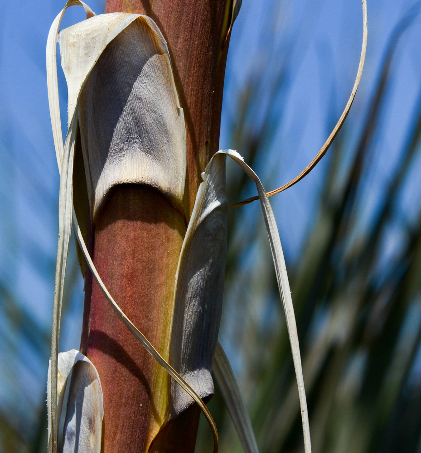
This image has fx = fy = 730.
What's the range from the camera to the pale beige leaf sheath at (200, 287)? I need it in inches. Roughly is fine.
The pale beige leaf sheath at (200, 287) sits about 13 inches away.

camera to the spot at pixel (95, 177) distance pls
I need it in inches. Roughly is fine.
The depth is 13 inches.

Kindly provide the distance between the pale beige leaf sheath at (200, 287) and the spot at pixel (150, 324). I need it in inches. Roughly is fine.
It's about 1 inch.

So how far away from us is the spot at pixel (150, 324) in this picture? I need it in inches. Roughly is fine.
Around 12 inches.

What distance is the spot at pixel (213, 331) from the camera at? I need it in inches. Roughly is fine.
Its depth is about 13 inches.

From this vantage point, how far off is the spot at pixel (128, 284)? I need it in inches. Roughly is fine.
Approximately 13 inches.

